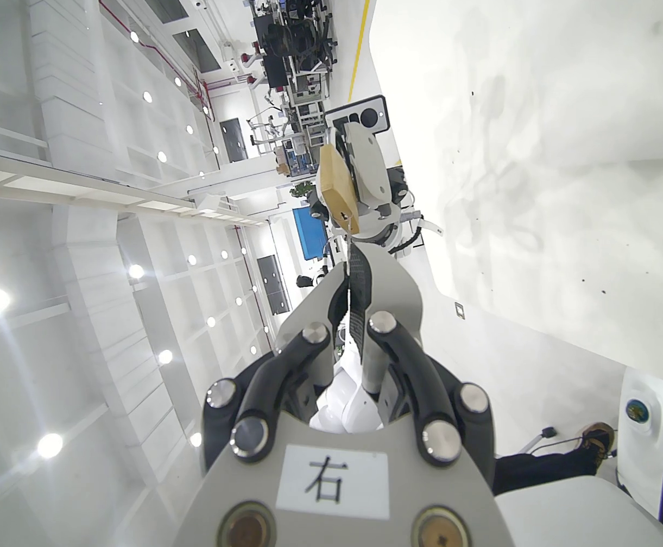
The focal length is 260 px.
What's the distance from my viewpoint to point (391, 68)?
Approx. 18.4 inches
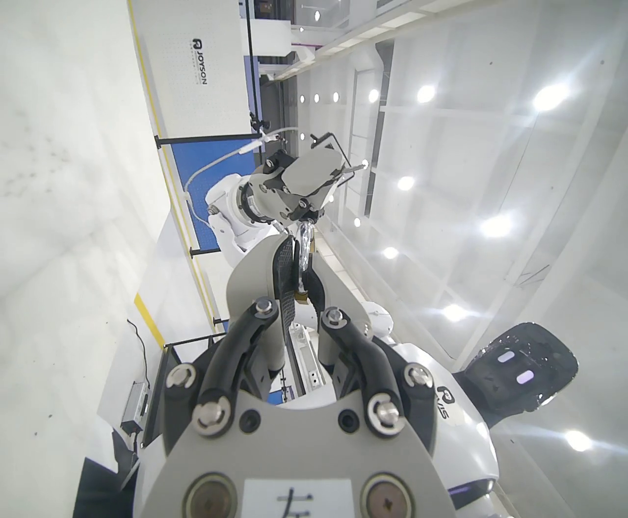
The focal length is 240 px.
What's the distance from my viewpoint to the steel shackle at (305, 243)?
Approx. 5.1 inches
